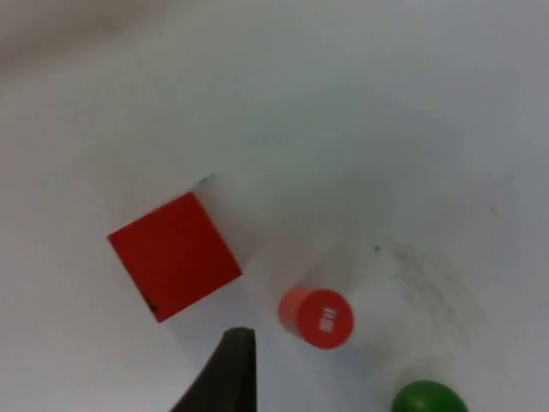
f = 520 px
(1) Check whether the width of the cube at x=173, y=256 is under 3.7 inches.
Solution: Yes
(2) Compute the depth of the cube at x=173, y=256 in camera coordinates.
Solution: About 10.1 inches
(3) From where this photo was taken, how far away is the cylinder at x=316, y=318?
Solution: About 10.0 inches
